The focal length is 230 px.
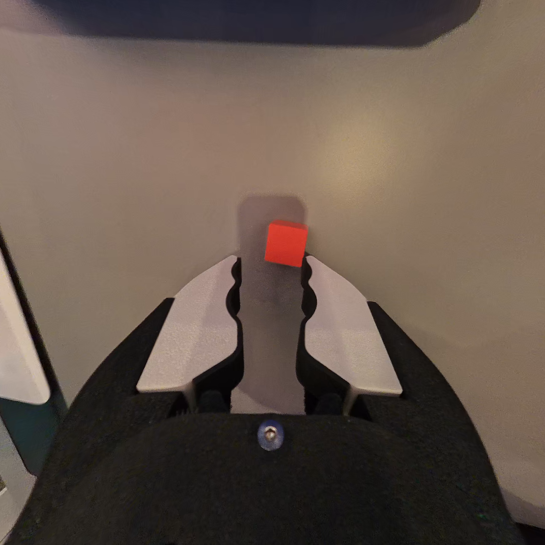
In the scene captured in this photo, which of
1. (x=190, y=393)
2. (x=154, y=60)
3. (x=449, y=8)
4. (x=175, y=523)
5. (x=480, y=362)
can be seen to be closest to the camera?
(x=175, y=523)

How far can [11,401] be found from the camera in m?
0.297

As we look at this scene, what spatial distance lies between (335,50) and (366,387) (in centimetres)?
17.3

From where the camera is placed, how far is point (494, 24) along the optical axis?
11.9 cm

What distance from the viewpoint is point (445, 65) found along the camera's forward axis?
12.7cm

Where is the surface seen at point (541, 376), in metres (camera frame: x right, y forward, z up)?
(0.205, 0.175, -0.079)

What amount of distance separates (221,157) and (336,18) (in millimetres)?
99

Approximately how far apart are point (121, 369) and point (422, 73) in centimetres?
19.9

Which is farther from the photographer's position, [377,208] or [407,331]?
[407,331]

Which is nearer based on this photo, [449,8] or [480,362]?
[449,8]

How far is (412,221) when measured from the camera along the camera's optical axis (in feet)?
0.510

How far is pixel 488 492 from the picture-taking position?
45 millimetres

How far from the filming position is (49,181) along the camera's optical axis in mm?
188

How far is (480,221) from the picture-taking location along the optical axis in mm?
149

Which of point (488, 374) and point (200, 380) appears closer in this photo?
point (200, 380)

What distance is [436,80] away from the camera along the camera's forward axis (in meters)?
0.130

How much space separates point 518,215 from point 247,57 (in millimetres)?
194

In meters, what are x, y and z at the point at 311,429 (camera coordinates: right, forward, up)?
(0.009, 0.050, -0.034)

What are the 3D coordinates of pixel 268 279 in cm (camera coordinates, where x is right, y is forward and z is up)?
(-0.3, 18.6, -0.6)

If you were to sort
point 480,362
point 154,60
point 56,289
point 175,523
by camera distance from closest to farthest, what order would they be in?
1. point 175,523
2. point 154,60
3. point 480,362
4. point 56,289

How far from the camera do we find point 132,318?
22.1cm

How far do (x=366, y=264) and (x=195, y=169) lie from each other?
0.142 meters

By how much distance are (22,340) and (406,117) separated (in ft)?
1.321
